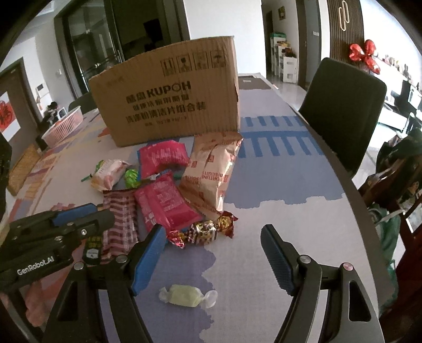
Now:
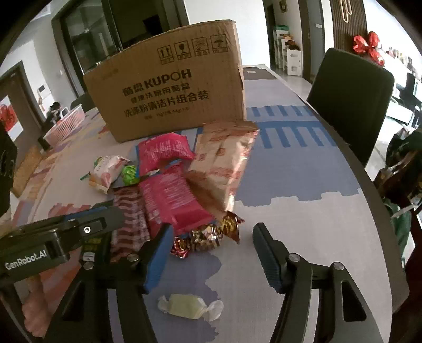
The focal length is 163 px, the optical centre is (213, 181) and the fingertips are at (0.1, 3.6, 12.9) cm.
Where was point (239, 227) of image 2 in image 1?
[234, 225]
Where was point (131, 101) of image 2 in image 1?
[133, 108]
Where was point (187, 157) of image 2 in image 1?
[185, 163]
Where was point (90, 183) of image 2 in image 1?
[92, 185]
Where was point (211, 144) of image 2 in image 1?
[202, 152]
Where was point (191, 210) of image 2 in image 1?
[183, 212]
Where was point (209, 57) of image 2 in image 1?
[208, 71]
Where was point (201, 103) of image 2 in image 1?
[199, 113]
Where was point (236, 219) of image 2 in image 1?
[232, 217]
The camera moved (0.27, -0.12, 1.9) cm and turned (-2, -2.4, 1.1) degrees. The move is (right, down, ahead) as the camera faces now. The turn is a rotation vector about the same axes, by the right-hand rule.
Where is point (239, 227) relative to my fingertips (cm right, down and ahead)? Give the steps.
In image 1: (234, 225)
Lens distortion: small
Corrected for the turn = (234, 225) rotated by (2, 2.4, -1.1) degrees = (242, 219)
Parallax in y = 219 − 227 = -8 px, too small to triangulate
Depth ≈ 13.0 cm
Right of the camera ≈ 2.2 cm
Down from the camera ≈ 3.8 cm
Offset = (right, down, depth) − fingertips = (2.2, 3.8, 13.0) − (0.1, 3.6, 12.9) = (2.1, 0.2, 0.1) cm
Between the fingers? maybe
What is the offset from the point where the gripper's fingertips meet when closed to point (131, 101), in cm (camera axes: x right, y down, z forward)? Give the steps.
In image 1: (133, 108)
Lens distortion: too large to triangulate
Depth ≈ 19.5 cm
Right of the camera ≈ -11.9 cm
Down from the camera ≈ -11.7 cm
Offset = (right, down, depth) − fingertips = (-11.9, -11.7, 19.5) − (0.1, 3.6, 12.9) = (-12.0, -15.3, 6.6) cm
Between the fingers? no
